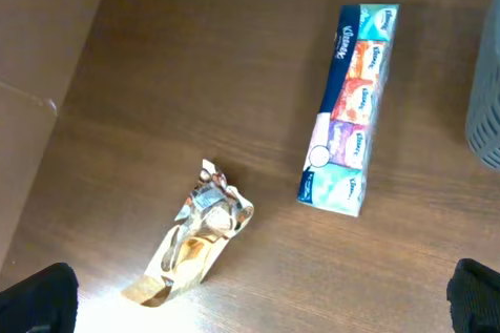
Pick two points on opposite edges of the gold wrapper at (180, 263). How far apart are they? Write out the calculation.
Actual size: about 17.8 cm
Edge pixels: (155, 306), (228, 185)
Size in the image = sqrt((228 - 155)^2 + (306 - 185)^2) = 141 px
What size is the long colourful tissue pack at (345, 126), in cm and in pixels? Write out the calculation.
Actual size: about 26.5 cm
Edge pixels: (328, 209), (371, 4)
Size in the image = sqrt((371 - 328)^2 + (209 - 4)^2) = 209 px
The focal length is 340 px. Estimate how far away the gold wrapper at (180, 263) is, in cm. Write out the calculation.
Distance = focal length * actual size / size in the image = 340 * 17.8 / 141 = 42.9 cm
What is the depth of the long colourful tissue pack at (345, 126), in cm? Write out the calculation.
Distance = focal length * actual size / size in the image = 340 * 26.5 / 209 = 43.1 cm
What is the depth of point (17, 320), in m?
0.074
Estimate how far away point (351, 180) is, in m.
0.396
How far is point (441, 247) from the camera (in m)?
0.410
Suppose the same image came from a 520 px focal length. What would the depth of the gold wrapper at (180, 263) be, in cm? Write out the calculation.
Distance = focal length * actual size / size in the image = 520 * 17.8 / 141 = 65.6 cm
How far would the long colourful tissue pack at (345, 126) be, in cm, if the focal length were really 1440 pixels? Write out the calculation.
Distance = focal length * actual size / size in the image = 1440 * 26.5 / 209 = 182.6 cm
